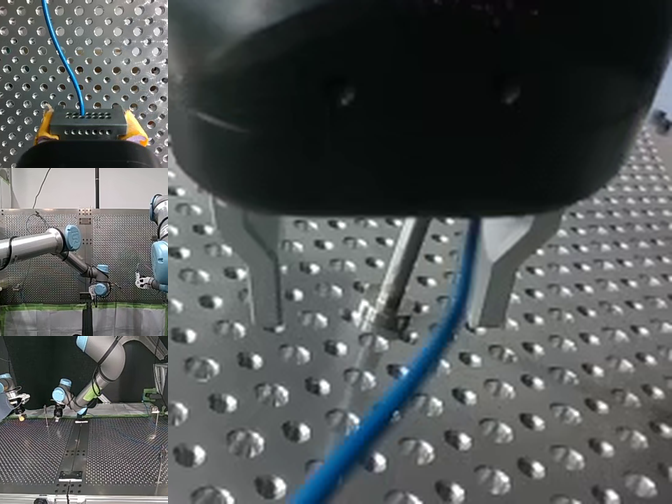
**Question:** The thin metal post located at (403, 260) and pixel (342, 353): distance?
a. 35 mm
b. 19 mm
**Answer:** a

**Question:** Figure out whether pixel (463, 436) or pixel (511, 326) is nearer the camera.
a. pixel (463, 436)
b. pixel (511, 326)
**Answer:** a

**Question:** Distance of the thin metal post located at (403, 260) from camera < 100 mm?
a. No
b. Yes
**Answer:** a

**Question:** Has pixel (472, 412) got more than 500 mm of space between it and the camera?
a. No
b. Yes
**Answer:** a

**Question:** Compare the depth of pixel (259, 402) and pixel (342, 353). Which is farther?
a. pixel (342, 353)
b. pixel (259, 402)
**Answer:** a

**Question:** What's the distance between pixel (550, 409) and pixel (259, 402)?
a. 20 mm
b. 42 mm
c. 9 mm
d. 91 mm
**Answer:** d

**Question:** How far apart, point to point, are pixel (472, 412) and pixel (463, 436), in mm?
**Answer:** 11 mm.

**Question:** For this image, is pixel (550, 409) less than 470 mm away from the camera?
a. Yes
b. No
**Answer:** a

